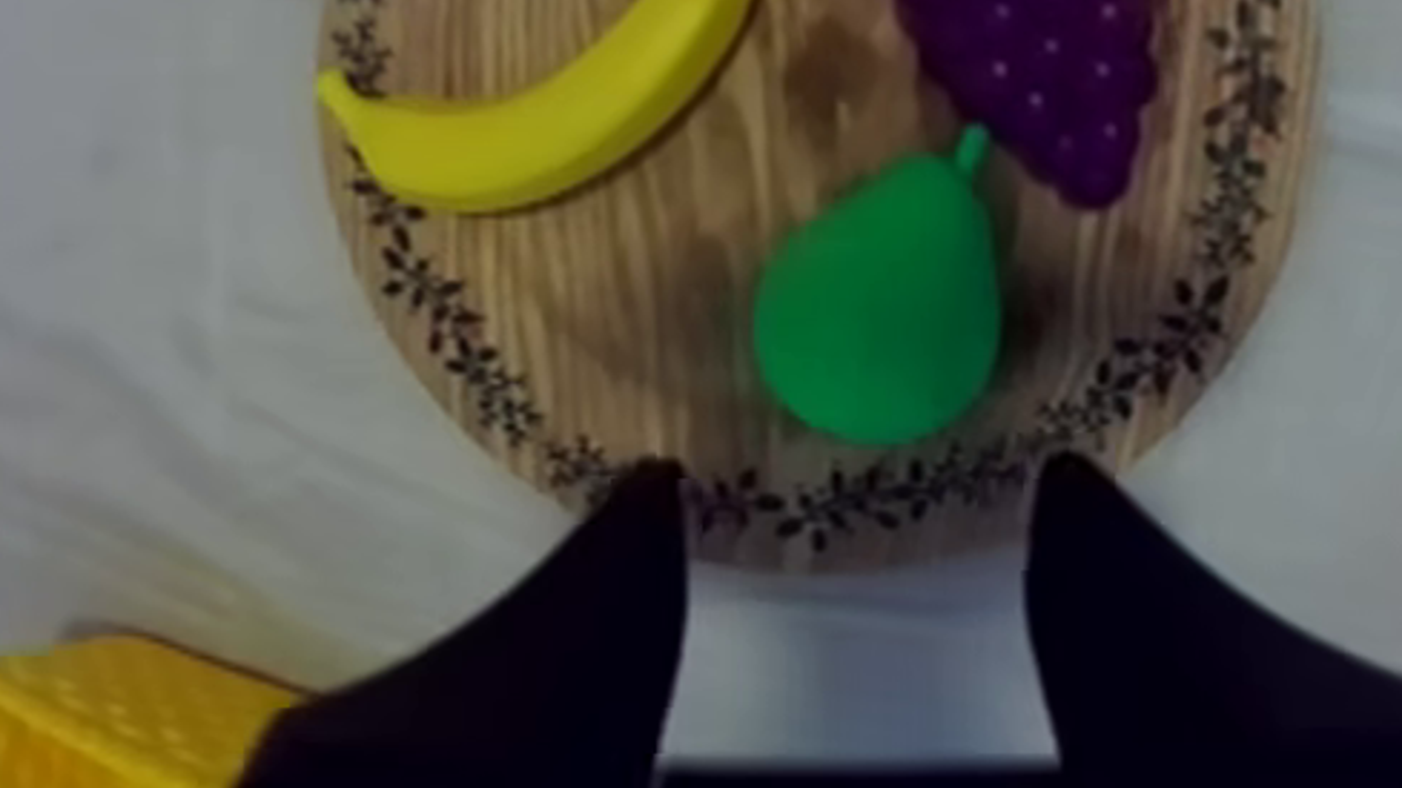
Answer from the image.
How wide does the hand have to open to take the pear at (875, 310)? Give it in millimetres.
That'd be about 69 mm.
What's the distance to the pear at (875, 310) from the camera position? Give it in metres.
Roughly 0.304 m from the viewpoint.
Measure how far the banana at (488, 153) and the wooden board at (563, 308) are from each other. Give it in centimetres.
About 6.6 cm.
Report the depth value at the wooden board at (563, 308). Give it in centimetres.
Somewhere near 36.7 cm.
